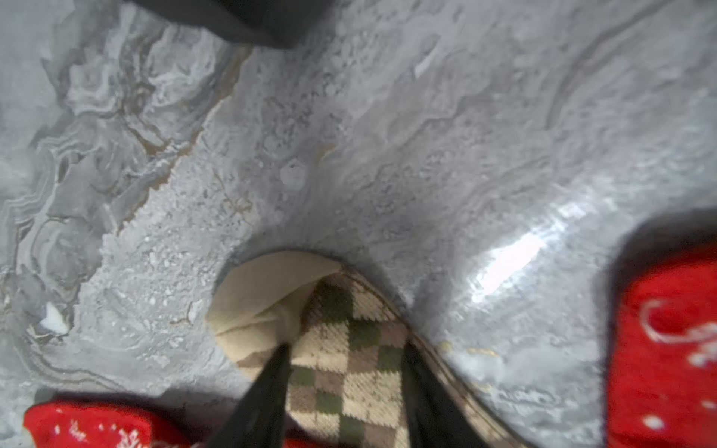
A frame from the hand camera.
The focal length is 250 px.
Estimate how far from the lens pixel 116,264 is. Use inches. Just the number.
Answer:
4.7
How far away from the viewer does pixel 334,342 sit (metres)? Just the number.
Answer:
0.097
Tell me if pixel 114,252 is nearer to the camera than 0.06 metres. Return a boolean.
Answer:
False
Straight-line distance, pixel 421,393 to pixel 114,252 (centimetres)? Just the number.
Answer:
14.3
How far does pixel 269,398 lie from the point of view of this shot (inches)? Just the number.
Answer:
2.8
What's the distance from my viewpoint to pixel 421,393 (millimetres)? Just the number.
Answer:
72
